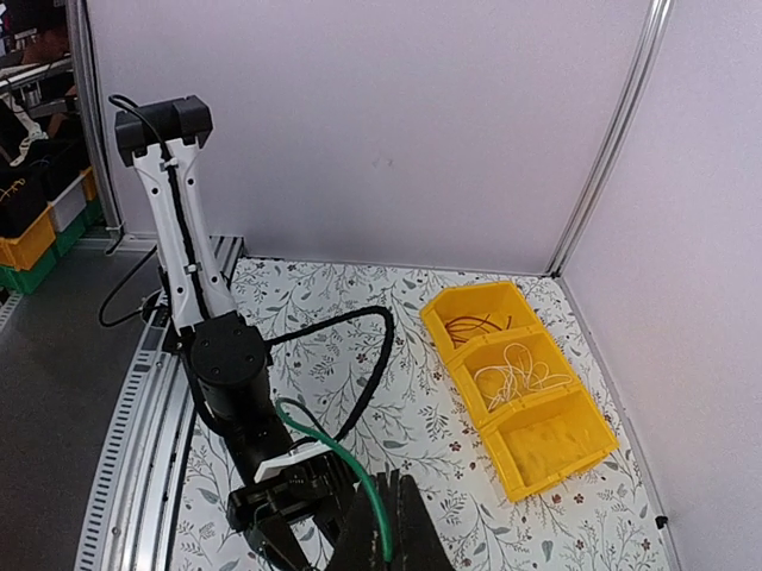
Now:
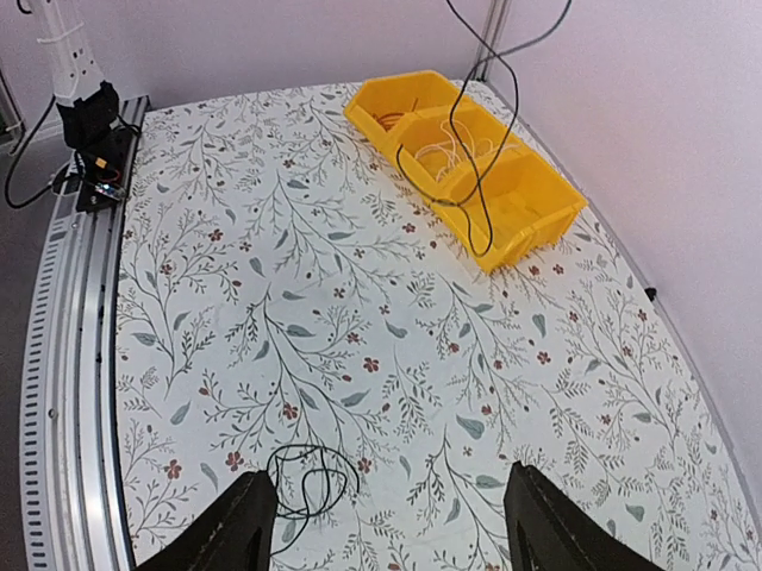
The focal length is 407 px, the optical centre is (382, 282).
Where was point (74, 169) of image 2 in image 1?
[164, 300]
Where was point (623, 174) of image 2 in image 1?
[663, 407]
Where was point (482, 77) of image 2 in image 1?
[557, 272]
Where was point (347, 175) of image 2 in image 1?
[411, 381]
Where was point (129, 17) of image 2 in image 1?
[236, 165]
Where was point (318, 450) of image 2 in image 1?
out of view
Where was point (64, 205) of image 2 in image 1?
[151, 337]
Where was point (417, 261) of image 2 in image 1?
[455, 480]
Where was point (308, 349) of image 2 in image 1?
hidden
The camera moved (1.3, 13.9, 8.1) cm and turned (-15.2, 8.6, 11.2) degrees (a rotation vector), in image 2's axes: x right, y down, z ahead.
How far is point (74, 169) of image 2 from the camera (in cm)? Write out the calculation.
In image 1: (164, 300)
Lens distortion: too large to triangulate
Estimated depth: about 52.5 cm
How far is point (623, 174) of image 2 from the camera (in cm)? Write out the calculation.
In image 1: (663, 407)
Lens distortion: too large to triangulate
Estimated depth: about 55.8 cm
